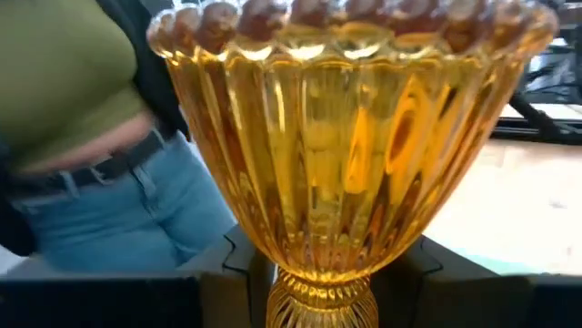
Less than 100 centimetres from the camera: is that where point x=31, y=105 is? (yes/no)
Yes.
Under 3 centimetres from the camera, point x=411, y=262? (yes/no)
No.
Based on this photo, what's the distance between point x=388, y=212 and point x=292, y=37?
About 3.9 centimetres.
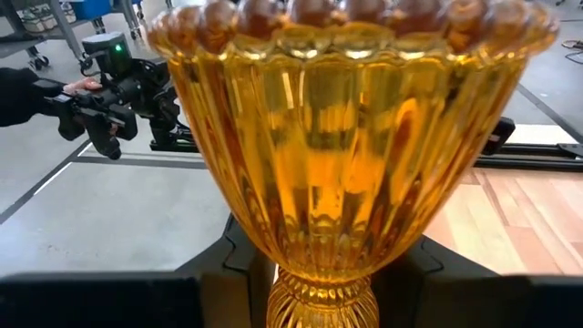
Less than 100 centimetres from the camera: is that where point x=509, y=265 is? (yes/no)
Yes.
Under 64 centimetres from the camera, point x=86, y=237? (yes/no)
No.
Based on this photo, what's the distance between point x=56, y=35 and point x=151, y=189?
About 284.1 centimetres.
